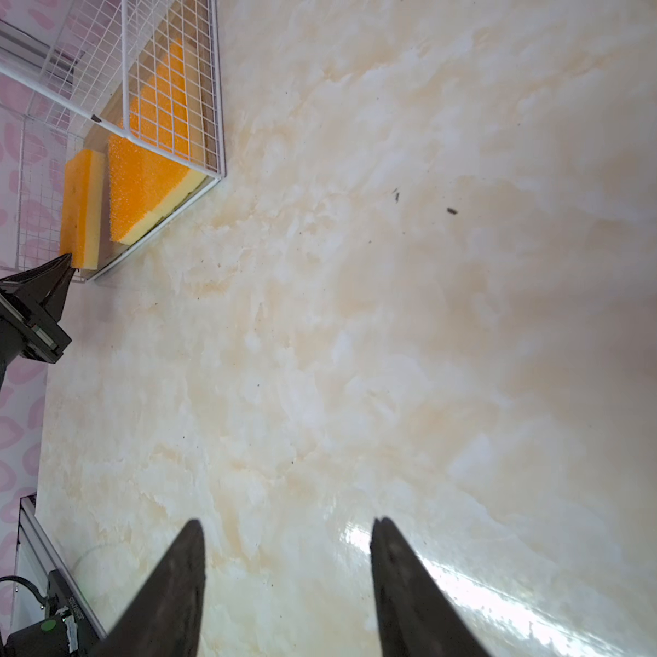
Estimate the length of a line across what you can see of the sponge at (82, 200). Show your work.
Real size ≈ 12.2 cm
Edges: (77, 267), (86, 149)
Apparent size = √((86 − 77)² + (267 − 149)²) = 118 px
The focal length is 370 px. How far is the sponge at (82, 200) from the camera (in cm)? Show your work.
Distance = focal length × real size ÷ apparent size = 370 × 12.2 ÷ 118 = 38.3 cm
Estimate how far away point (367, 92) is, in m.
0.211
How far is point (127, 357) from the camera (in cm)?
40.6
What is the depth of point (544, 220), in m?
0.148
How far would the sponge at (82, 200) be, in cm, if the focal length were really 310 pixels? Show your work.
Distance = focal length × real size ÷ apparent size = 310 × 12.2 ÷ 118 = 32.1 cm
